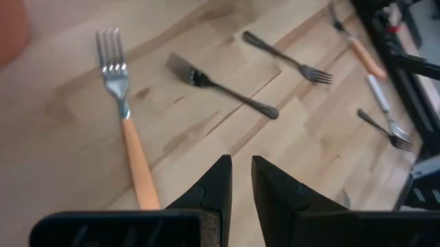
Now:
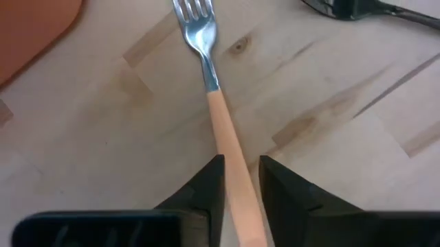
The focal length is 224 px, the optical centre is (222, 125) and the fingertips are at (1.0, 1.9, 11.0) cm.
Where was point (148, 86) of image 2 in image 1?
[74, 113]
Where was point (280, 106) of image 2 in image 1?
[167, 129]
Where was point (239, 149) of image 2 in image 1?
[143, 154]
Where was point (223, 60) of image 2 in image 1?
[131, 100]
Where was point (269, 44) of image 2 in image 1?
[160, 94]
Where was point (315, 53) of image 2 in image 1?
[185, 102]
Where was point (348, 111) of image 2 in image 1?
[201, 133]
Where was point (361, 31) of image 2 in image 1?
[206, 92]
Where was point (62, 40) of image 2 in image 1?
out of view
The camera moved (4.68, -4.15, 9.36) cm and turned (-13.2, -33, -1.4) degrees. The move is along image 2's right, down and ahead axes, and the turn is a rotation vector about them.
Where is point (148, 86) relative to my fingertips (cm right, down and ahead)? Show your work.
Same point in image 1: (74, 113)
Lens distortion: small
Without the rotation = (74, 113) rotated by (13.2, 33, 1.4) degrees = (219, 63)
Parallax in x = 219 − 148 = 71 px
Pixels from centre = 219 − 222 = -3 px
Depth = (focal length × move right − pixels from centre × move ahead) ÷ parallax = (224 × 4.68 − (-3) × 9.36) ÷ 71 = (1048.32 − (-28.08)) ÷ 71 = 1076.4 ÷ 71 = 15.2 cm
Right of the camera = (x − centre x) × depth ÷ focal length = (148 − 222) × 15.2 ÷ 224 = -5.0 cm
Down from the camera = (y − centre y) × depth ÷ focal length = (86 − 125) × 15.2 ÷ 224 = -2.6 cm
Offset = (right, down, depth) − fingertips = (-5.0, -2.6, 15.2) − (1.0, 1.9, 11.0) = (-6.0, -4.5, 4.2) cm
Would closing now pinch that exact spot? no
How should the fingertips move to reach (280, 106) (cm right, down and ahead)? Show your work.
Same point in image 1: (167, 129)
Lens distortion: small
Without the rotation = (167, 129) rotated by (13.2, 33, 1.4) degrees = (302, 75)
Parallax in y = 75 − 106 = -31 px
Pixels from centre = 75 − 125 = -50 px
Depth = (focal length × move down − pixels from centre × move ahead) ÷ parallax = (224 × (-4.15) − (-50) × 9.36) ÷ (-31) = (-929.6 − (-468)) ÷ (-31) = -461.6 ÷ (-31) = 14.9 cm
Right of the camera = (x − centre x) × depth ÷ focal length = (280 − 222) × 14.9 ÷ 224 = 3.9 cm
Down from the camera = (y − centre y) × depth ÷ focal length = (106 − 125) × 14.9 ÷ 224 = -1.3 cm
Offset = (right, down, depth) − fingertips = (3.9, -1.3, 14.9) − (1.0, 1.9, 11.0) = (2.9, -3.2, 3.9) cm
Would closing now pinch that exact spot? no
